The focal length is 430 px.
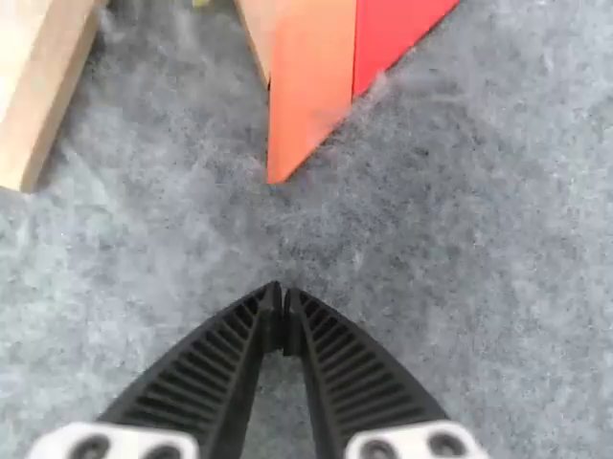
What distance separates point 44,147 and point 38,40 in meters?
0.03

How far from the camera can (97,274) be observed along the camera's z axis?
0.404 ft

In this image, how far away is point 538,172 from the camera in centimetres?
15.5

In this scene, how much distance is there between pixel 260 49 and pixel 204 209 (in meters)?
0.05

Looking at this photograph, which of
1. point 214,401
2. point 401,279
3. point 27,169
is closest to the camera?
point 214,401

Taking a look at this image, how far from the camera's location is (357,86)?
0.14 meters

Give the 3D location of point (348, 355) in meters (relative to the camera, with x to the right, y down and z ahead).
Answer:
(0.007, 0.029, 0.099)

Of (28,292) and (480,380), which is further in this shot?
(480,380)

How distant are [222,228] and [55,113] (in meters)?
0.06

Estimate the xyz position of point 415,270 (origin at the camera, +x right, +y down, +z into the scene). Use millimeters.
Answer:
(33, 13, 142)

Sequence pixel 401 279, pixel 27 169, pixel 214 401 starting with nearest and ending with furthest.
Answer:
1. pixel 214 401
2. pixel 27 169
3. pixel 401 279

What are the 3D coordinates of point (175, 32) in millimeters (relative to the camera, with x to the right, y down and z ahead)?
(-43, -60, 132)

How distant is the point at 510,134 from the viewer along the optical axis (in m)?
0.15

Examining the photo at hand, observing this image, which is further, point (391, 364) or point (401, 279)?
point (401, 279)

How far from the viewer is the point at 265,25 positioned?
0.13 metres

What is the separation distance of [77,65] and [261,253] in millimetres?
75

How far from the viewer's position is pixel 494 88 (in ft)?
0.50

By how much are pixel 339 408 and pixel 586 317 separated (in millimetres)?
119

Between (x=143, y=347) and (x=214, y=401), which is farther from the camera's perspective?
(x=143, y=347)

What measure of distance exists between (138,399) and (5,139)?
0.08m

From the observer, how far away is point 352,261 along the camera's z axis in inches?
5.43

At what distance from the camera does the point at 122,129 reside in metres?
0.13

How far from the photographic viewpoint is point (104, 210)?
0.12 m
